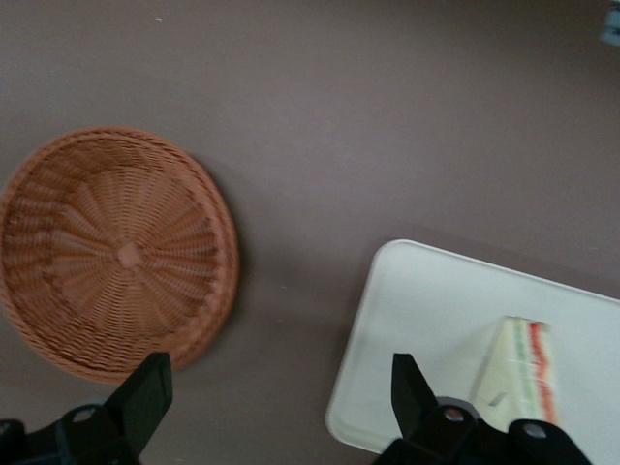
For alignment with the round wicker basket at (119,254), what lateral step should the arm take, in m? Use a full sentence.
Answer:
With respect to the gripper tips, the lateral displacement of the round wicker basket at (119,254) is 0.224 m left.
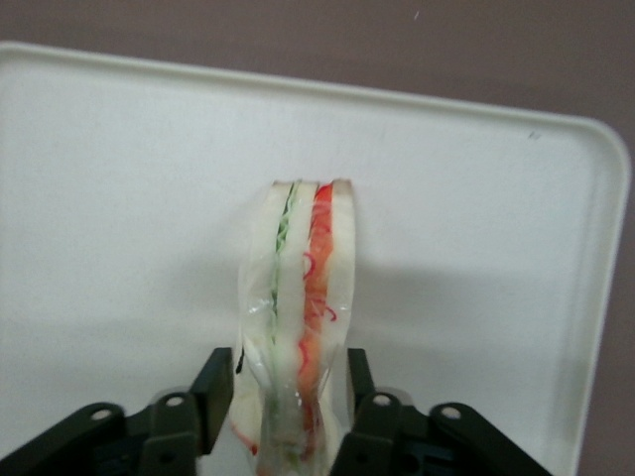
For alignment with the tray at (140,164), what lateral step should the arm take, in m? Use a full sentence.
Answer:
With respect to the gripper tips, the lateral displacement of the tray at (140,164) is 0.089 m left.
